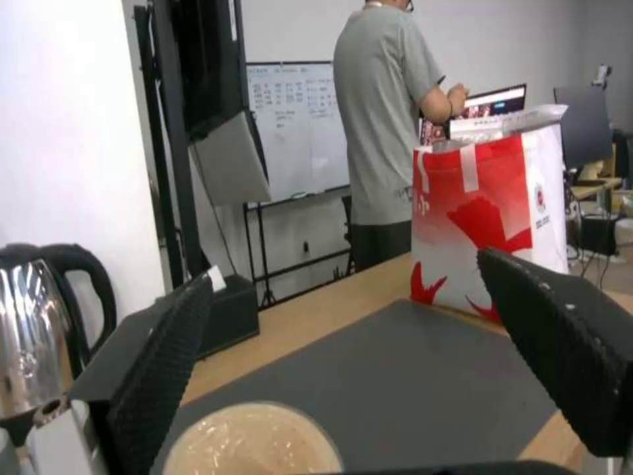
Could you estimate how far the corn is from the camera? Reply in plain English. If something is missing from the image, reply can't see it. can't see it
Please tell me whether point (281, 68) or point (591, 363) is farther from the camera. Reply in plain English. Probably point (281, 68).
Please tell me the depth of point (569, 53) as seen from the camera. Reply in plain English. Depth: 183.4 inches.
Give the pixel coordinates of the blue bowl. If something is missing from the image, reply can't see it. can't see it
Which is farther out, point (396, 223) or the bowl? Reply in plain English. If something is missing from the image, reply can't see it. Point (396, 223).
